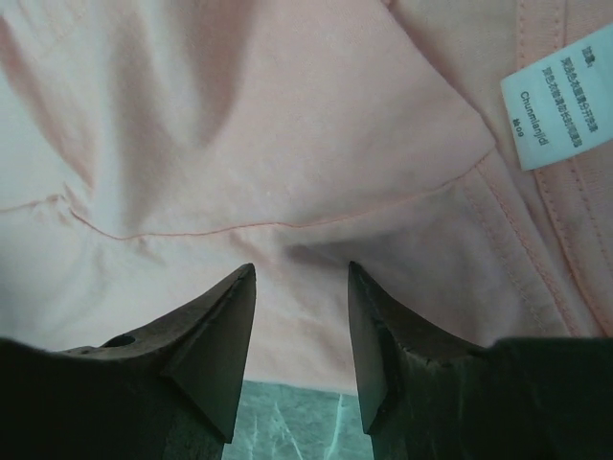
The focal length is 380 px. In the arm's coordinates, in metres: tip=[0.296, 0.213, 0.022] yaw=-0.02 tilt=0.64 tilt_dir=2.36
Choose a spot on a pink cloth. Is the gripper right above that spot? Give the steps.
Pink cloth: at (188, 141)
Where the gripper would land: (314, 262)
Error right in the image ~ -0.060 m
Error up in the image ~ 0.045 m
Image right, in the arm's axes = (cos(yaw), sin(yaw)) = (cos(-0.02), sin(-0.02)) = (1.000, -0.020)
Image up, in the arm's axes = (-sin(yaw), cos(yaw)) = (0.020, 1.000)
Move = error right * image right + error up * image up = -0.060 * (1.000, -0.020) + 0.045 * (0.020, 1.000) = (-0.059, 0.046) m
New position = tip + move = (0.296, 0.213) + (-0.059, 0.046) = (0.237, 0.259) m
Length of the move = sqrt((-0.059)**2 + 0.046**2) = 0.075 m
Lined up (within 0.02 m)? 0.075 >= 0.02, so no
